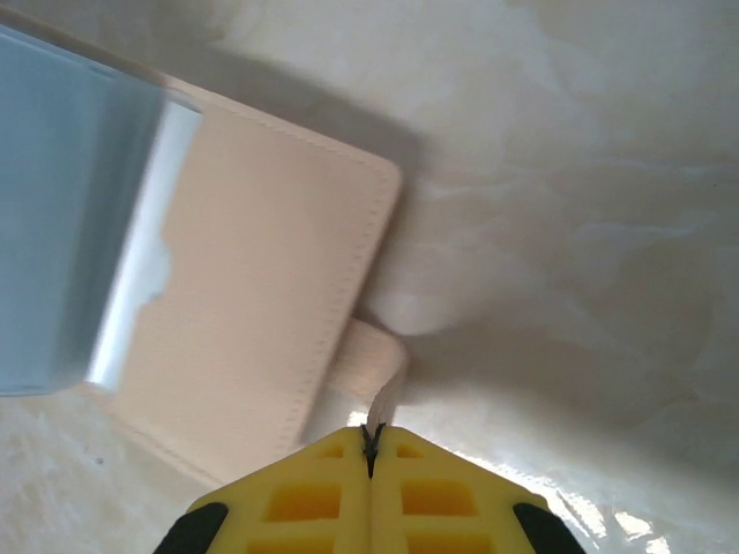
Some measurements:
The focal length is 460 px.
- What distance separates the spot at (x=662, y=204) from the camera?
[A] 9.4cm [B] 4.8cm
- A
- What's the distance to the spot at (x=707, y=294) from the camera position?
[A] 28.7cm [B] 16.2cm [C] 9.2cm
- C
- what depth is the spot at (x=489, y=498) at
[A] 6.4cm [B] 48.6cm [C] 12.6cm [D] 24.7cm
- A
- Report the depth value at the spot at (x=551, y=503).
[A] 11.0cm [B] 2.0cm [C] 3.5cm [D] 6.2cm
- A
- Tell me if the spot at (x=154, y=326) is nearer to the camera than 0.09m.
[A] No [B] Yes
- A
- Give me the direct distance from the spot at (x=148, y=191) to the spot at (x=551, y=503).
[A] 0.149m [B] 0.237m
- A
